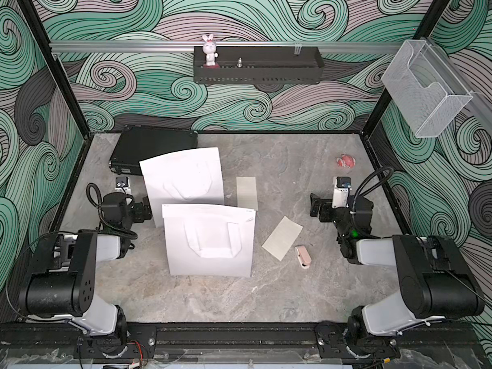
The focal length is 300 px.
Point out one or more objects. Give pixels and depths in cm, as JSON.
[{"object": "black base rail", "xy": [435, 341], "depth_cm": 75.6}]
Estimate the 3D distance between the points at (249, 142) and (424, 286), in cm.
81.0
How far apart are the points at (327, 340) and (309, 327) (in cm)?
5.1
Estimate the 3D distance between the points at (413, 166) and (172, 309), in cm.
90.4
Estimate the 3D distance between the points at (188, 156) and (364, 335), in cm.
59.2
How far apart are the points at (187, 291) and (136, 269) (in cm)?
16.7
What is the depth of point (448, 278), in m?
0.467
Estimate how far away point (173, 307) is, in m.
0.811
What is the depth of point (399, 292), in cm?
52.7
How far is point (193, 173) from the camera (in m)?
0.862
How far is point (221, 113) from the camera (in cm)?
120.9
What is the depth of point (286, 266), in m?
0.878
